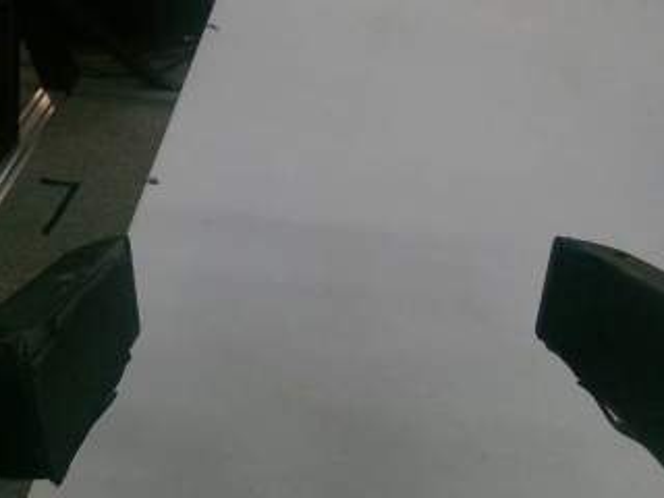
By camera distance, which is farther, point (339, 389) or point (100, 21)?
point (100, 21)

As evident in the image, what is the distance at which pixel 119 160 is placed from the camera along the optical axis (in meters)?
1.147

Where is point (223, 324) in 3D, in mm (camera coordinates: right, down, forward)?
(-35, 24, 143)

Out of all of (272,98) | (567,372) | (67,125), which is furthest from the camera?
(67,125)

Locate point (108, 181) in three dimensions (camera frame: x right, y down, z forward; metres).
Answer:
(-0.568, -0.172, 1.098)

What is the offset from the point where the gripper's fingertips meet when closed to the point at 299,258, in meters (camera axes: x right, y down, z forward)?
(-0.011, 0.001, 0.051)

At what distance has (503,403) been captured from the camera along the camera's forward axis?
13.9 cm

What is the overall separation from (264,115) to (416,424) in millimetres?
151

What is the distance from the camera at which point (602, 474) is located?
13.1 centimetres

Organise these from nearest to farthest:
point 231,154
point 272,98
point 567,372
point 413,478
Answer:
point 413,478 < point 567,372 < point 231,154 < point 272,98

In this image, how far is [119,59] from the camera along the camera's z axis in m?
1.135

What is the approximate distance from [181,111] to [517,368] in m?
0.176

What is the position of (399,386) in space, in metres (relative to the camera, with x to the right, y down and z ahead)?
(0.020, 0.042, 0.138)

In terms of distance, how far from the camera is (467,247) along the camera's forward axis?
0.176 metres

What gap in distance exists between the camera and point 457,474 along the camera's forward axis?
125 millimetres

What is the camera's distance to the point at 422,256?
17.1cm

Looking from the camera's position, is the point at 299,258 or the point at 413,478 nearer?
the point at 413,478

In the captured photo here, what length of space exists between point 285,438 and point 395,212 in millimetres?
97

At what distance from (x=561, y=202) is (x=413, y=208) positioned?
65 millimetres

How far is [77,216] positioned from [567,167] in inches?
42.13

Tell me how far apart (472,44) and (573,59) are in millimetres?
60

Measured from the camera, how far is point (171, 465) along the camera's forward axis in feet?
0.380

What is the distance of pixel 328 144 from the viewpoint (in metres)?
0.204

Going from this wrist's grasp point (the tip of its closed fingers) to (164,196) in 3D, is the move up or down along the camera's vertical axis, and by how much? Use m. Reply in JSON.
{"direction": "up", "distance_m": 0.023}

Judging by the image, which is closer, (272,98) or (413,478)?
(413,478)

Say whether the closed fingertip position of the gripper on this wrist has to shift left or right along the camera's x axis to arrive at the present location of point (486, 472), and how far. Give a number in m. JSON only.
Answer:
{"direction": "right", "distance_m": 0.042}

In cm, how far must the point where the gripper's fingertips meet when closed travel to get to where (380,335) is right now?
4.7
